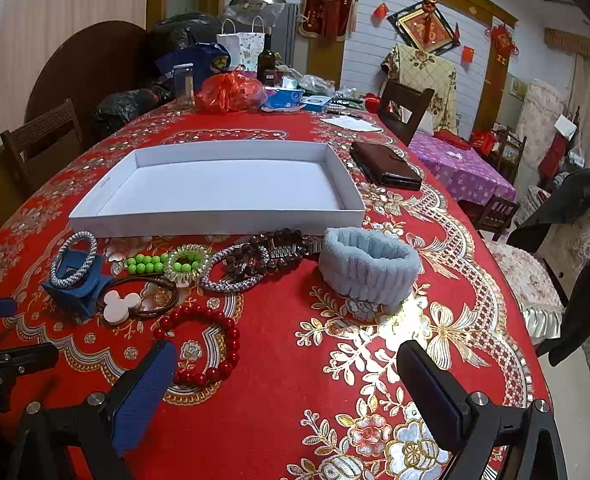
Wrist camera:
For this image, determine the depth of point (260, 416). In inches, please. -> About 5.2 in.
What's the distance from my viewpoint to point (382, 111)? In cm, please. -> About 96.9 cm.
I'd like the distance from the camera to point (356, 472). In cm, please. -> About 10.5 cm.
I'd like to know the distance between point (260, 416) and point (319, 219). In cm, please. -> About 18.2 cm.
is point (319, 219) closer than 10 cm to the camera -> No.
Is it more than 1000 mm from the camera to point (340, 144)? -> No.
